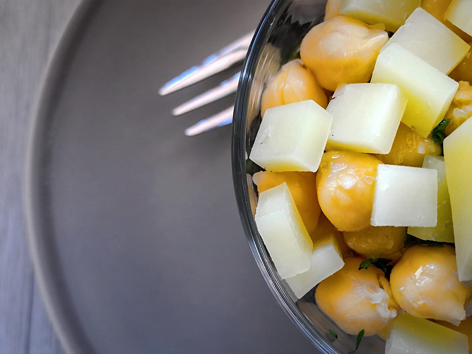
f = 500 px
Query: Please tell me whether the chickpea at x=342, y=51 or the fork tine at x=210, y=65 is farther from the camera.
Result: The fork tine.
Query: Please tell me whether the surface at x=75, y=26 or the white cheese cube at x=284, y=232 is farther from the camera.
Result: The surface at x=75, y=26.
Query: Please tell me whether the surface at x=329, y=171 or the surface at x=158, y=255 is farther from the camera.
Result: The surface at x=158, y=255.
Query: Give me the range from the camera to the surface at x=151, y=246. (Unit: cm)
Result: 10.4 cm.
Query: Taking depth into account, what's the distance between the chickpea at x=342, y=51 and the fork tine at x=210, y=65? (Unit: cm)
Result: 3.8 cm.
